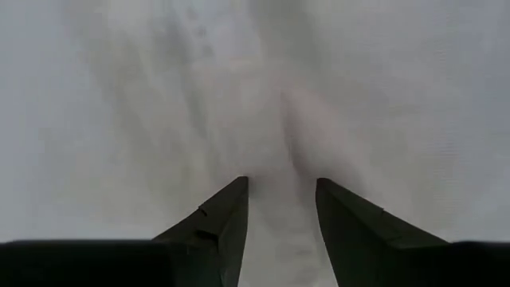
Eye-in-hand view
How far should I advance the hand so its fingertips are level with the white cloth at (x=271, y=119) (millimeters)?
18 mm
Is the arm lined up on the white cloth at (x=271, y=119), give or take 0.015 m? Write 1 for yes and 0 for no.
0
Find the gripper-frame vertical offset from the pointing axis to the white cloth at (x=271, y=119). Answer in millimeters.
up 25 mm
